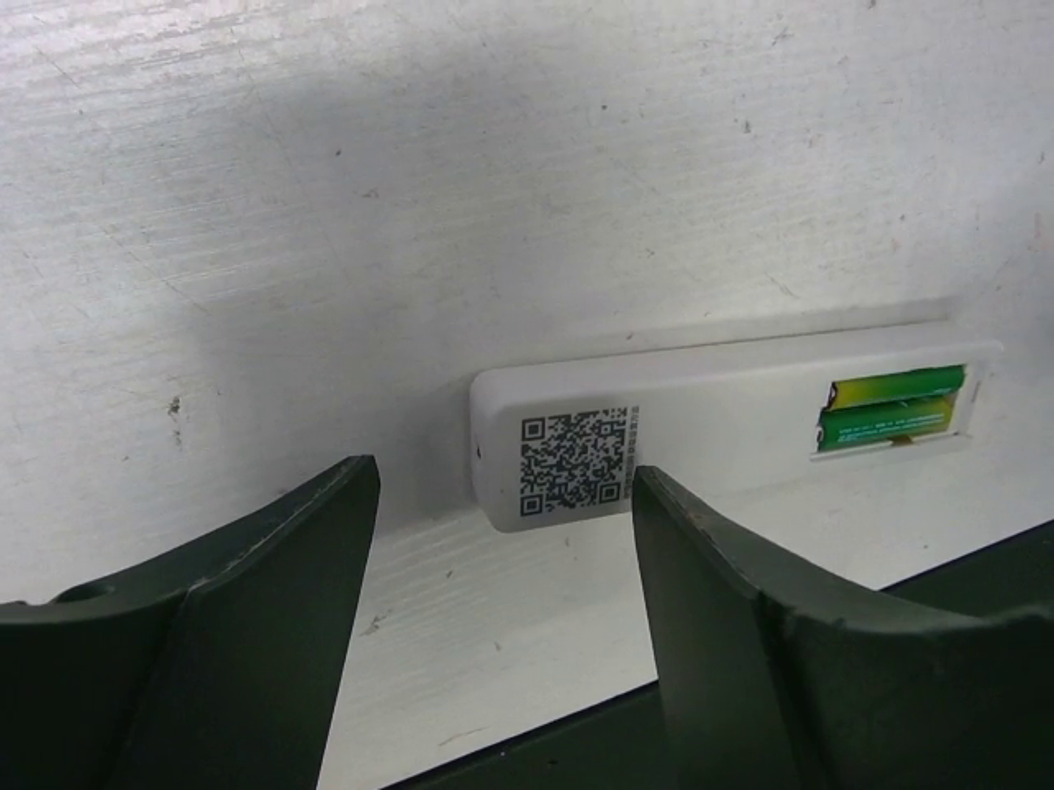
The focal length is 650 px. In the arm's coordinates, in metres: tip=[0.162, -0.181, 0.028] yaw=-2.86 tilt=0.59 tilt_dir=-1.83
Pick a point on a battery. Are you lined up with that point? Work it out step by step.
Battery: at (858, 427)
Spot straight below the gripper: (502, 476)
Offset right in the image ≈ 0.098 m
Offset up in the image ≈ 0.001 m
Image right, in the arm's axes = (cos(yaw), sin(yaw)) = (cos(-2.86), sin(-2.86)) = (-0.961, -0.278)
Image up, in the arm's axes = (-sin(yaw), cos(yaw)) = (0.278, -0.961)
Move = offset right · image right + offset up · image up = 0.098 · (-0.961, -0.278) + 0.001 · (0.278, -0.961) = (-0.094, -0.028) m
New position = tip + move = (0.162, -0.181) + (-0.094, -0.028) = (0.068, -0.209) m
Distance to move = √((-0.094)² + (-0.028)²) = 0.098 m
Lined up (within 0.02 m)? 0.098 ≥ 0.02, so no
